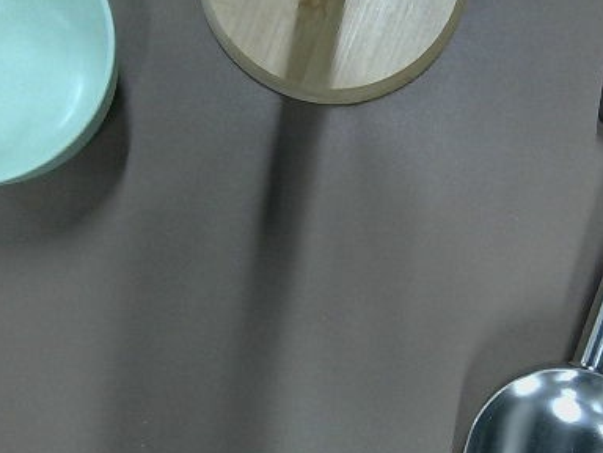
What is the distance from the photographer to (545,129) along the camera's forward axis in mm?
400

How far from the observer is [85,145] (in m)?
0.41

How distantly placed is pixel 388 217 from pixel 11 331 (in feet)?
0.69

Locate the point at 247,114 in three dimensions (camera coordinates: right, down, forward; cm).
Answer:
(-2.9, -6.2, 41.1)

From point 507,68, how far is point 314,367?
0.650 feet

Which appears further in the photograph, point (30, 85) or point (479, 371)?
point (30, 85)

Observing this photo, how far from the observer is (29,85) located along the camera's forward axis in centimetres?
41.2

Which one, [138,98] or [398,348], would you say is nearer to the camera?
[398,348]

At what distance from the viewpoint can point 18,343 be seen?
1.312 ft

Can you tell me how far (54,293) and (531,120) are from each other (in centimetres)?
27.8

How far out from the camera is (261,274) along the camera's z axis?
0.40 metres

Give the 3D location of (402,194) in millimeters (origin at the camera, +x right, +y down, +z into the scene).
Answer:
(56, -18, 400)

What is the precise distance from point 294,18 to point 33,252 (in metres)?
0.19

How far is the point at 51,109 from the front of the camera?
41.0 centimetres

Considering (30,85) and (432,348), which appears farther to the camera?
(30,85)

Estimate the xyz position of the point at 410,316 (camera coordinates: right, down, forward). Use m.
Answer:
(0.059, 0.049, 0.390)

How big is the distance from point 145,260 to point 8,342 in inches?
3.30

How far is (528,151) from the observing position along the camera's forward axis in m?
0.40

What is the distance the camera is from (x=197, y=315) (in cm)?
39.7

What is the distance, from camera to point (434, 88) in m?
0.41

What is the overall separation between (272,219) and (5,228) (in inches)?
5.65
